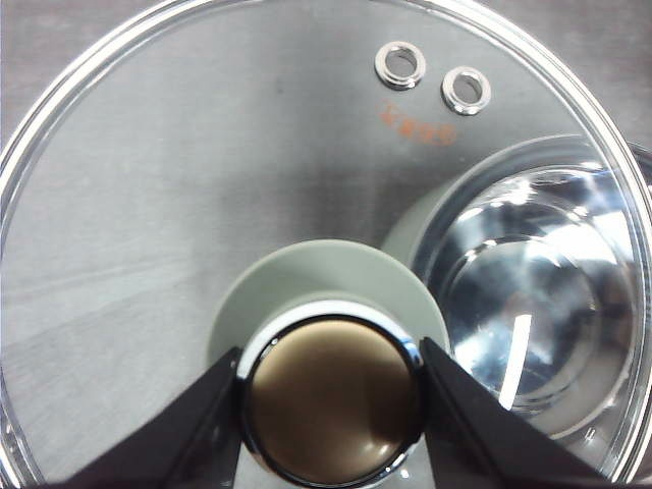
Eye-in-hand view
[INFO] the spot at pixel <581, 426> depth from viewpoint: 372 mm.
[INFO] depth offset the spot at pixel <271, 212> relative to the spot at pixel <293, 367>: 328 mm.
[INFO] the spot at pixel <373, 203>-the spot at pixel <308, 342> closer to camera: The spot at pixel <308, 342>.
[INFO] the spot at pixel <578, 420> to the spot at pixel <530, 208> straight line: 177 mm.
[INFO] depth of the spot at pixel <530, 208>: 354 mm.
[INFO] the spot at pixel <578, 420> camera range: 375 mm.
[INFO] direct distance the spot at pixel <581, 426>–the spot at pixel <308, 342>: 365 mm.
